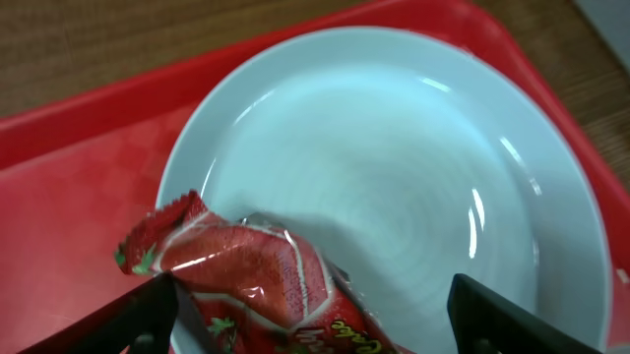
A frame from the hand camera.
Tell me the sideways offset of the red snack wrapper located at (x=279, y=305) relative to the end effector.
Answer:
Left 10 millimetres
